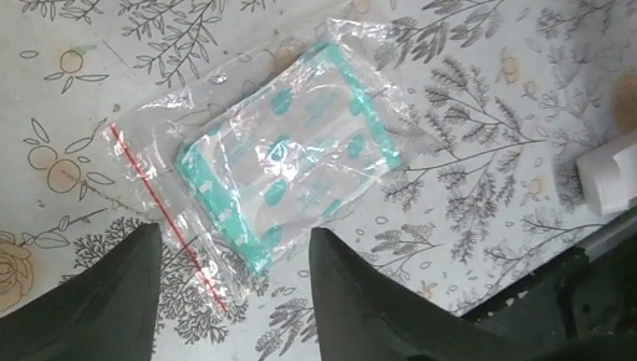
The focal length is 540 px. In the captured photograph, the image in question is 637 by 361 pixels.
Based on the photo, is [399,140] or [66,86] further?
[399,140]

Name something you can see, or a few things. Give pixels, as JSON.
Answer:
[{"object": "clear bag", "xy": [274, 158]}]

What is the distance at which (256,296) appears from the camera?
9.08 inches

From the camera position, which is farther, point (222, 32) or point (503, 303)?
point (503, 303)

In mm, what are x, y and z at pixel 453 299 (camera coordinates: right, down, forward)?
(69, 62, 291)

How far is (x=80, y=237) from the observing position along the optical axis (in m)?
0.190

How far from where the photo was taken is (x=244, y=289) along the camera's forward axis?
8.95 inches

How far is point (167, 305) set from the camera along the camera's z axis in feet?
0.689

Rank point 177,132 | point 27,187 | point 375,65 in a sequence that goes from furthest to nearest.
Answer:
point 375,65
point 177,132
point 27,187

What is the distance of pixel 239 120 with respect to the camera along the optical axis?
220 mm

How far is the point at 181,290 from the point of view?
213 millimetres

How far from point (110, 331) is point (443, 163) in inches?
8.55

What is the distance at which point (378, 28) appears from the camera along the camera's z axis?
25.4 centimetres

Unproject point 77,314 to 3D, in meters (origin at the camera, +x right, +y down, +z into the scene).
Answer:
(-0.039, 0.022, 0.082)

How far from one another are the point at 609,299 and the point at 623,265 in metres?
0.023

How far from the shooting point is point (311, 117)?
0.235 meters

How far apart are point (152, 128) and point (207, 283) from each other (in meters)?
0.067

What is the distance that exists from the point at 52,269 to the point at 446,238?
0.190m
